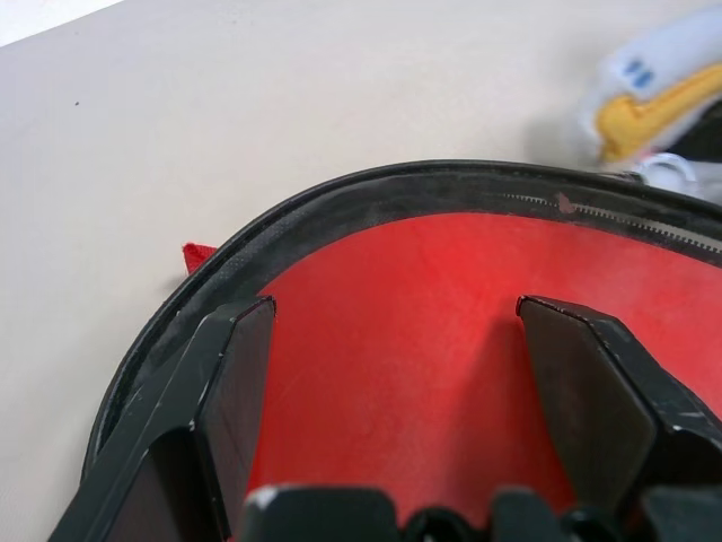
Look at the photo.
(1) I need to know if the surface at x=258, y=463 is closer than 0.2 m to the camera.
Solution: yes
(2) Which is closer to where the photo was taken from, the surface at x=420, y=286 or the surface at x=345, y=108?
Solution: surface at x=420, y=286
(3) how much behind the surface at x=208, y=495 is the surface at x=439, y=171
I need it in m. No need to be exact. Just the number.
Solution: 0.08
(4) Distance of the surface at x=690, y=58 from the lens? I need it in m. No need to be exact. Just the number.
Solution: 0.13
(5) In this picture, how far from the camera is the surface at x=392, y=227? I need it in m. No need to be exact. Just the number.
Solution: 0.13
